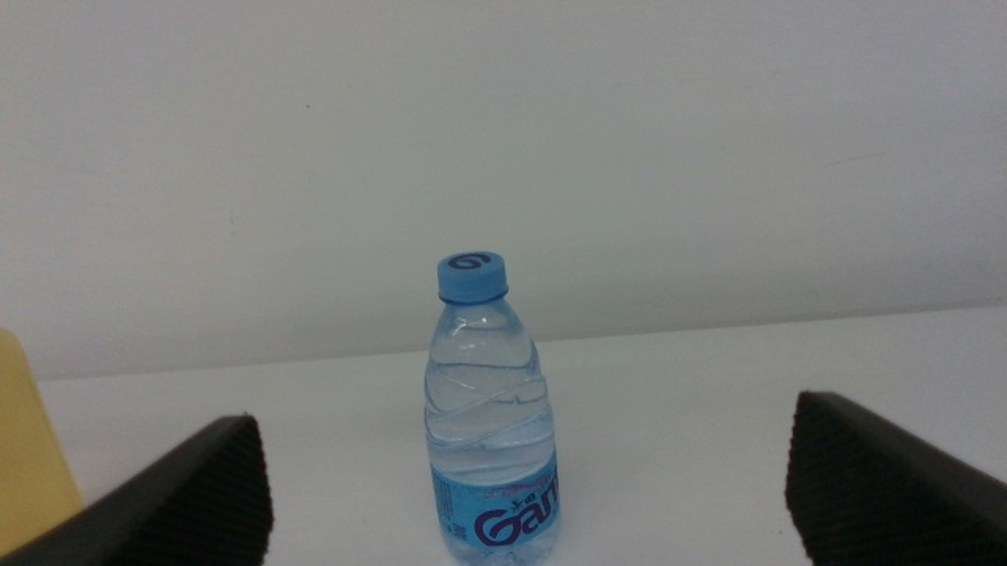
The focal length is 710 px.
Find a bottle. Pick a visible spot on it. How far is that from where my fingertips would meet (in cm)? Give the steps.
Where the fingertips would meet: at (535, 478), depth ≈ 11.9 cm
Bottle: at (491, 439), depth ≈ 32.4 cm
Ahead = object depth − fingertip depth = 32.4 − 11.9 = 20.5 cm
Right of the fingertips ≈ -0.7 cm
Down from the fingertips ≈ 3.8 cm
Straight-line distance = √(ahead² + right² + down²) = √(20.5² + (-0.7)² + 3.8²) = 20.9 cm
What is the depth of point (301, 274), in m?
0.629
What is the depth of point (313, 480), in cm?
45.5
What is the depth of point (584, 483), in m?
0.426
